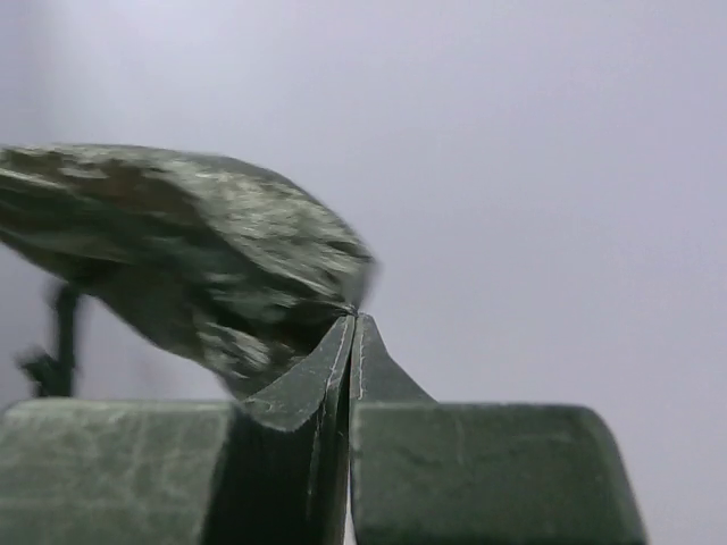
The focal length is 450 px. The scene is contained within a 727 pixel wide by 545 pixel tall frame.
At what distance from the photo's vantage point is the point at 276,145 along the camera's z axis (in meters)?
0.569

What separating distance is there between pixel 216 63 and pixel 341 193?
0.792 ft

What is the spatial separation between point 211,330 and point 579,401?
0.437m

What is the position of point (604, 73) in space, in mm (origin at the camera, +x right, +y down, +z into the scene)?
(198, -167, 375)

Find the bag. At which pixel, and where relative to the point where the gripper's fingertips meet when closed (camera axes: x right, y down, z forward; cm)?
(193, 244), offset (-6.7, -2.9, 3.2)

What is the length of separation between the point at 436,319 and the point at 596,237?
19.8 centimetres

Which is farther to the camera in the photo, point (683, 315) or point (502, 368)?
point (502, 368)

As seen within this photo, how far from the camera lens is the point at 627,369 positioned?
1.490ft

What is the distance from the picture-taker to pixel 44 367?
2.190 feet

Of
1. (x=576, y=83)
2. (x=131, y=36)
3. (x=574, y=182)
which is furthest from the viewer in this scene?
(x=131, y=36)

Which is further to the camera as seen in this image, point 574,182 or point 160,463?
point 574,182

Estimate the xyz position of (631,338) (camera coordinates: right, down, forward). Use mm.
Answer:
(259, 69, 442)

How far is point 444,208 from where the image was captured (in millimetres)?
491

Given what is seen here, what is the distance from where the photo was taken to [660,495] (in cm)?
47.3

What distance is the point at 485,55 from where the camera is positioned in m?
0.420

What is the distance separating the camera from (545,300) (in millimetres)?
472

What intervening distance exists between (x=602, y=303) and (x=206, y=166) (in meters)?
0.405

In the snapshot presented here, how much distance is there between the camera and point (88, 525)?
29 millimetres
